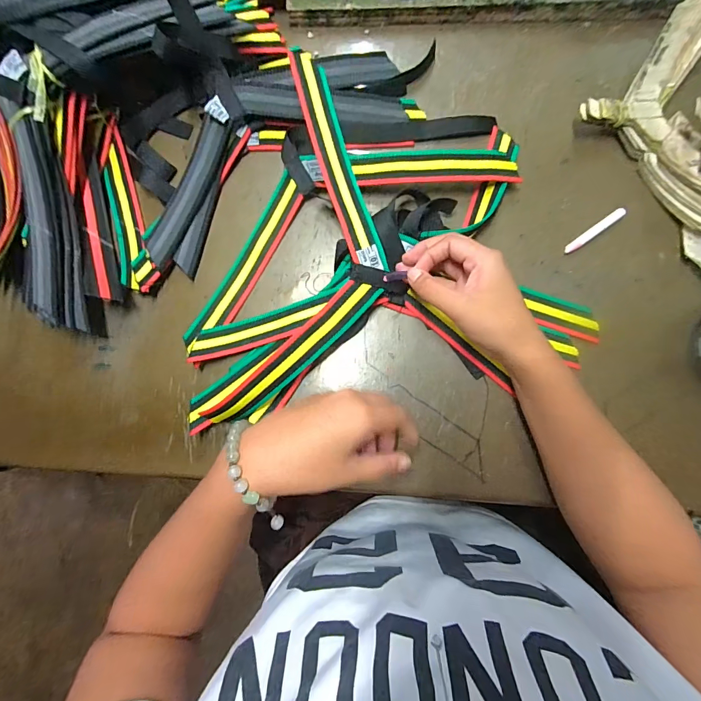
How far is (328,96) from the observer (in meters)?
0.333

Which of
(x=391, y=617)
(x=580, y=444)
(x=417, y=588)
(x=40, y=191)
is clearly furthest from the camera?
(x=40, y=191)

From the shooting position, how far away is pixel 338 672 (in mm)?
190

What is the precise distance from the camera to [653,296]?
343 mm

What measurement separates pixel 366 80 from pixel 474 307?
10.19 inches

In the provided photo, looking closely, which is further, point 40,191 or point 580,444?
point 40,191

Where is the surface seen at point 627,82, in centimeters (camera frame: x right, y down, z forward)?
(26.3, -25.5, 34.5)

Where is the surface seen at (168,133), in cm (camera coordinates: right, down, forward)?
(-19.2, -22.9, 38.3)

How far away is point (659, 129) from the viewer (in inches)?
13.28

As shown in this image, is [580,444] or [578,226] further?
[578,226]

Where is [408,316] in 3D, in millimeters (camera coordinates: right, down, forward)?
(56, -32, 348)

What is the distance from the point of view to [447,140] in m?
0.364

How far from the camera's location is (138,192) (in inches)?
14.97

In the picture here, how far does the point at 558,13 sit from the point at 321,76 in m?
0.250

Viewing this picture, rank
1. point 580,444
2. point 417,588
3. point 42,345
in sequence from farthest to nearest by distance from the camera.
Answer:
point 42,345 → point 580,444 → point 417,588

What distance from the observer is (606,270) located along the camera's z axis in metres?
0.349

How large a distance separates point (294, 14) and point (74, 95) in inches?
9.08

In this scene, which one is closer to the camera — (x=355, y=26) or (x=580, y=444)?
(x=580, y=444)

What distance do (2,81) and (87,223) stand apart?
0.123 m

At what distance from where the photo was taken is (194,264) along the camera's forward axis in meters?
0.365

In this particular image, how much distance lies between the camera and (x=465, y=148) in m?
0.358

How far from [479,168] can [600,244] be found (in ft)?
0.450

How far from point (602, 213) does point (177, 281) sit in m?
0.420
